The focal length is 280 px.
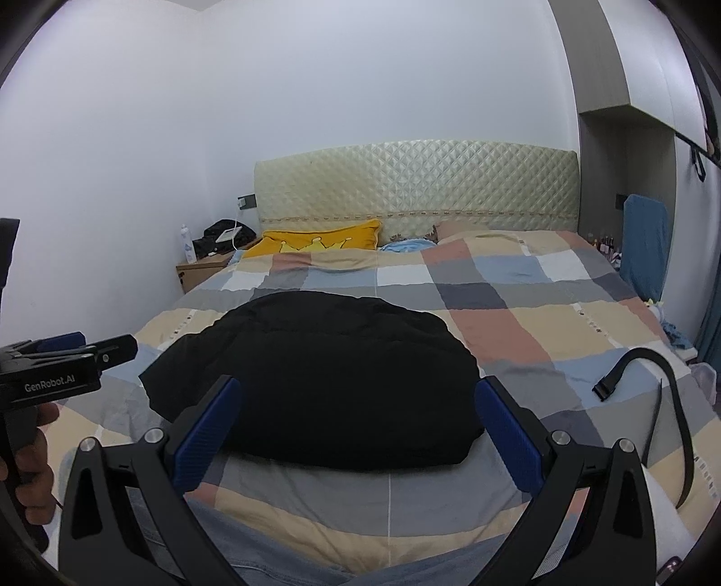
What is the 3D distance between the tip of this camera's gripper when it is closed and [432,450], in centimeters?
24.8

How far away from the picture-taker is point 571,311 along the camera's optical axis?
2.018 feet

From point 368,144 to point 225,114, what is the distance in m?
0.981

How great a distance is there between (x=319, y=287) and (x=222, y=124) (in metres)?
1.348

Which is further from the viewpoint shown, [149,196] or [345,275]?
[149,196]

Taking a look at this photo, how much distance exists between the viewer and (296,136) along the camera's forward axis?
132.5 cm

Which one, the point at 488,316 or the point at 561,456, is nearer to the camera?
the point at 561,456

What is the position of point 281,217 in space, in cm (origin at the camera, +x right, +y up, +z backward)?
(-40.8, 43.1, -143.8)

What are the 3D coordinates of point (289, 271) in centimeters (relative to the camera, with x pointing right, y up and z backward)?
(-26.7, 9.9, -107.5)

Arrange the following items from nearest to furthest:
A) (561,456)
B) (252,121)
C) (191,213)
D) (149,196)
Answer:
(561,456) < (149,196) < (252,121) < (191,213)

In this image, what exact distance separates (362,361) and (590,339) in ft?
1.923

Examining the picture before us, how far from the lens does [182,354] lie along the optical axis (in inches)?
14.60

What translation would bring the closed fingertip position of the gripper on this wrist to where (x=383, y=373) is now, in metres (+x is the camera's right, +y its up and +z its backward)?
(0.033, -0.063, -0.224)

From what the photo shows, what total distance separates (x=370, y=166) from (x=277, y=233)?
1.909ft

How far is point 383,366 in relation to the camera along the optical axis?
35.9 cm

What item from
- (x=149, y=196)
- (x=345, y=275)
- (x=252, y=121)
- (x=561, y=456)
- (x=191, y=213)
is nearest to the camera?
(x=561, y=456)

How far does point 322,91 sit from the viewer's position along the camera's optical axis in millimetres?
1179

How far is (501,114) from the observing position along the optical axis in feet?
3.379

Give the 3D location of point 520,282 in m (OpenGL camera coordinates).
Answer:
(0.538, 0.047, -0.804)

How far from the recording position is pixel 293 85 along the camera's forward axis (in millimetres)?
1186

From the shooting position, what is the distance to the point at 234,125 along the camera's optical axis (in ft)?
4.440

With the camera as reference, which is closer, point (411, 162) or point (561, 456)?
point (561, 456)

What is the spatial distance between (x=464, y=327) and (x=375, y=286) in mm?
346

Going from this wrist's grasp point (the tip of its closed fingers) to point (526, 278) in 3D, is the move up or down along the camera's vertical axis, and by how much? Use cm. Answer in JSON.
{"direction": "up", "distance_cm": 9.9}

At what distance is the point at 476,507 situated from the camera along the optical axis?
244mm

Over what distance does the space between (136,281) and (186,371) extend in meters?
1.210

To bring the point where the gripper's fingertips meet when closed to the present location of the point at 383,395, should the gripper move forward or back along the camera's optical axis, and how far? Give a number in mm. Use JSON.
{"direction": "forward", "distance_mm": 206}
